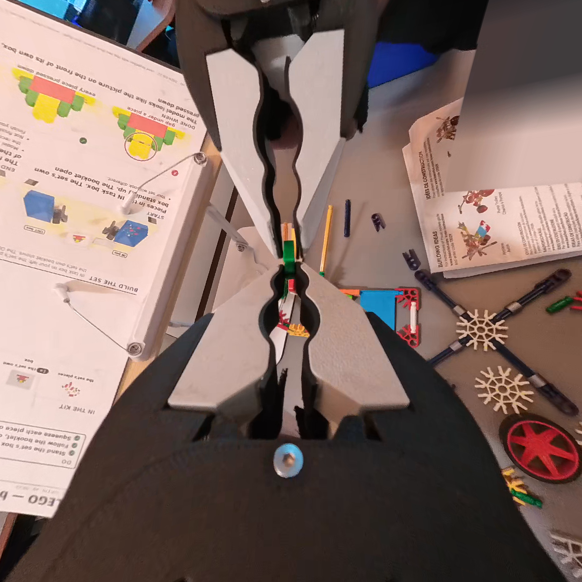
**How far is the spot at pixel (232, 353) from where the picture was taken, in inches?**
3.1 in

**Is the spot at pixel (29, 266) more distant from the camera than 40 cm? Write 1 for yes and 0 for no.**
0

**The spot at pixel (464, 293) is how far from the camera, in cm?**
24.4 cm

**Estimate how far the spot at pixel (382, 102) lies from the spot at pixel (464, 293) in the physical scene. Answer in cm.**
29.9 cm

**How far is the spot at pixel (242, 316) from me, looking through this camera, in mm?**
93 mm

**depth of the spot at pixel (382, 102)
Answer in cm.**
35.3 cm

